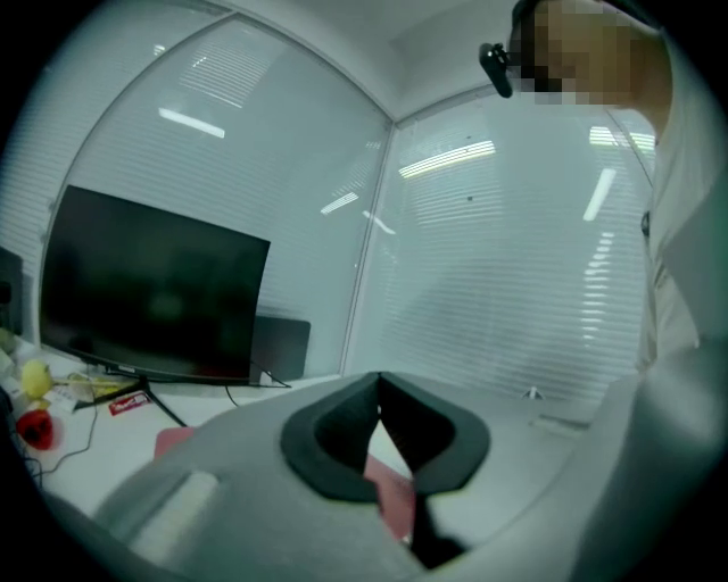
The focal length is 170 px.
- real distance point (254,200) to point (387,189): 0.672m
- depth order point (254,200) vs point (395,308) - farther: point (395,308)
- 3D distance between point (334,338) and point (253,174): 0.768m
